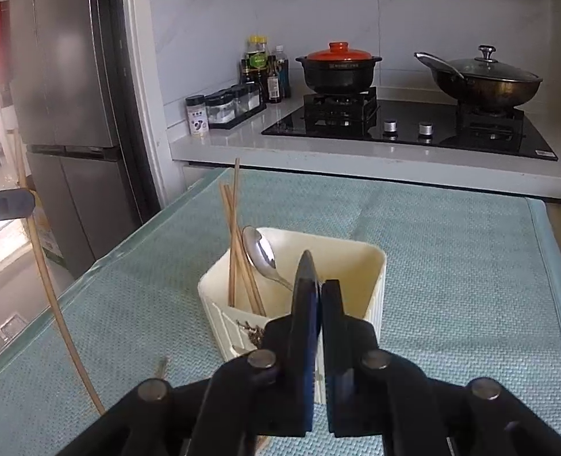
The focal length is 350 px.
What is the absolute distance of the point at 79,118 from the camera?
39.69 inches

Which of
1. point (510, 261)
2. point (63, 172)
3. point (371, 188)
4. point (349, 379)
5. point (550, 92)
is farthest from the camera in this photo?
point (63, 172)

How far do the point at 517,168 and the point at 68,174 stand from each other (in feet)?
4.837

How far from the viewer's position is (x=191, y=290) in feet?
1.694

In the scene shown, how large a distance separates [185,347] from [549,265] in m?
0.553

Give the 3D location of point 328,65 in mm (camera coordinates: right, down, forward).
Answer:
(125, -440, 880)

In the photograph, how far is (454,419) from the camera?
0.065 meters

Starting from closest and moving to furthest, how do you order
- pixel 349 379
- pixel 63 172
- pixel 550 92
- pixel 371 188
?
pixel 349 379 → pixel 371 188 → pixel 550 92 → pixel 63 172

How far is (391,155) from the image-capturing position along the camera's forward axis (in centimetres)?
72.3

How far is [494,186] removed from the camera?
0.629m

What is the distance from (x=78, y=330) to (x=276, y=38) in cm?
120.2

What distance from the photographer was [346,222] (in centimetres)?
63.1

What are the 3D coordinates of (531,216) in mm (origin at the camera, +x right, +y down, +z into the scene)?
(474, -11, 548)

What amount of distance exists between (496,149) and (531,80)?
213 mm

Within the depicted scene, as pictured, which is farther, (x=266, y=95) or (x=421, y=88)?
(x=266, y=95)

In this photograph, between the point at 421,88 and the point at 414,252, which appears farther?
the point at 421,88

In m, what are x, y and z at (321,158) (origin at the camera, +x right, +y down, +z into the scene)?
(0.091, -0.153, 0.772)

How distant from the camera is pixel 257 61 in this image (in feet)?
3.797

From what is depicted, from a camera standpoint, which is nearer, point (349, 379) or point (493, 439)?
point (493, 439)

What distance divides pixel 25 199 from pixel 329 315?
20.0cm

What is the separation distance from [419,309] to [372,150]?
1.408 ft

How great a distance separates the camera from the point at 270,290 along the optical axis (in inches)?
15.67

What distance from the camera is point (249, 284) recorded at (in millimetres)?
379
